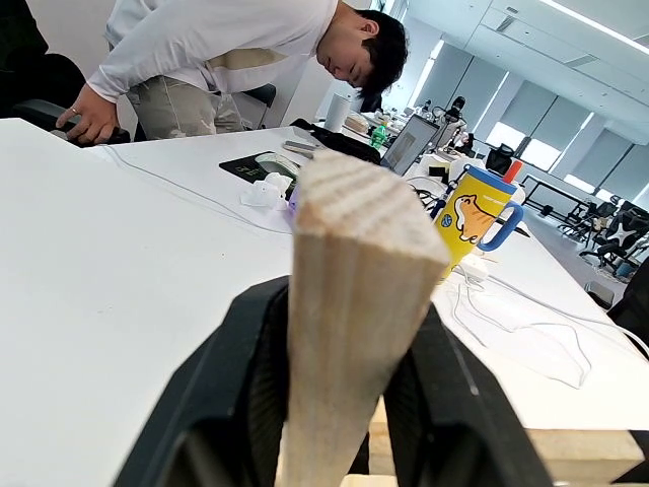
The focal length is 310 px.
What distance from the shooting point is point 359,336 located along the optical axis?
0.201 feet

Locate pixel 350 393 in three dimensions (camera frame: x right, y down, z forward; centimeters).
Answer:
(0.4, 2.9, 7.0)

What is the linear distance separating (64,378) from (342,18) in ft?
3.492

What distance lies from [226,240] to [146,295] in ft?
0.476

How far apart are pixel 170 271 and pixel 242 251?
103mm

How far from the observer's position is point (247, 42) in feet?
2.667

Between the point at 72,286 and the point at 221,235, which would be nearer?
the point at 72,286

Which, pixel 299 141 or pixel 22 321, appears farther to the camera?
pixel 299 141

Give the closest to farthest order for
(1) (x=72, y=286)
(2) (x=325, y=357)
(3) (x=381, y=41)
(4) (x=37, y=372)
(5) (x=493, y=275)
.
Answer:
(2) (x=325, y=357) → (4) (x=37, y=372) → (1) (x=72, y=286) → (5) (x=493, y=275) → (3) (x=381, y=41)

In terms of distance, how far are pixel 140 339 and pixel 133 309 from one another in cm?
3.5

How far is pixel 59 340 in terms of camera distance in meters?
0.231

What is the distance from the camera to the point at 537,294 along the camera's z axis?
29.69 inches

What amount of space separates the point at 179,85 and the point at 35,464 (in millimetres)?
908

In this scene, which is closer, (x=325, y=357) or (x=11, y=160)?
(x=325, y=357)

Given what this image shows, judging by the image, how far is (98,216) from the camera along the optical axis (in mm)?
361

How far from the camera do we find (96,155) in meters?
0.470

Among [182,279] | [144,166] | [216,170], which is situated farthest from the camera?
[216,170]

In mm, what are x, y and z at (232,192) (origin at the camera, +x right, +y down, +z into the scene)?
(-178, -133, 553)

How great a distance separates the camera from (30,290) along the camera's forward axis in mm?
254

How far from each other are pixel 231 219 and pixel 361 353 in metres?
0.450

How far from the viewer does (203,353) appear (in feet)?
0.198

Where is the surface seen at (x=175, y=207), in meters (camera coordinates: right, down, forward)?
(-0.222, -0.084, 0.440)

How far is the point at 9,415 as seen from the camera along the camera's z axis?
0.599 feet
